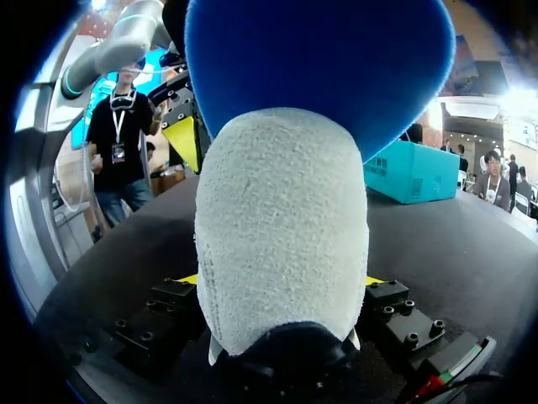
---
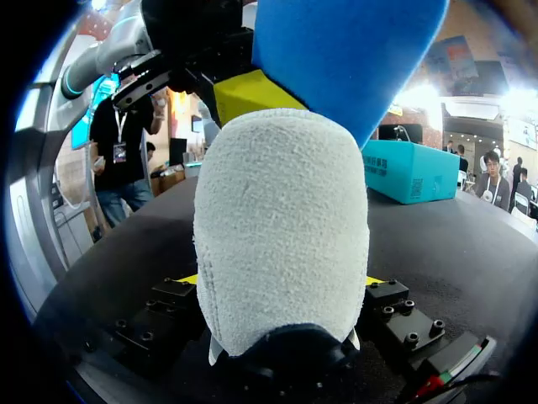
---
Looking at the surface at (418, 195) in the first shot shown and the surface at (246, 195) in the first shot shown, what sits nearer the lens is the surface at (246, 195) in the first shot shown.
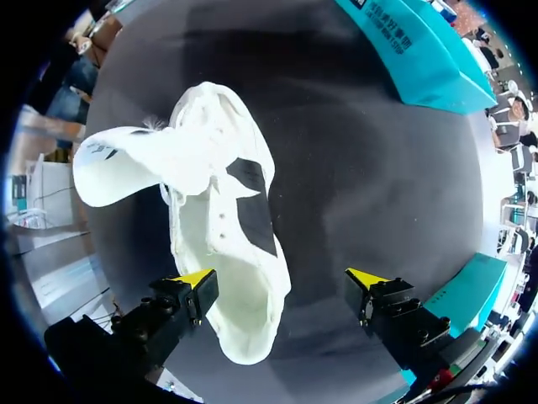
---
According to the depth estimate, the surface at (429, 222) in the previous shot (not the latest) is 243 mm from the camera.
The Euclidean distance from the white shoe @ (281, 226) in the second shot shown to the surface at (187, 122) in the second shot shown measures 5229 mm.
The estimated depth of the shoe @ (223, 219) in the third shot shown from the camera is 121 mm.
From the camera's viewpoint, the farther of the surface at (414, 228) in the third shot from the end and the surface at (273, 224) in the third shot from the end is the surface at (414, 228) in the third shot from the end.
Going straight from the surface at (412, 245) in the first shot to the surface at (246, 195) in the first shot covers 242 mm.
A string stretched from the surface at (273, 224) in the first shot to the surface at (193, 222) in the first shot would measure 281 mm.
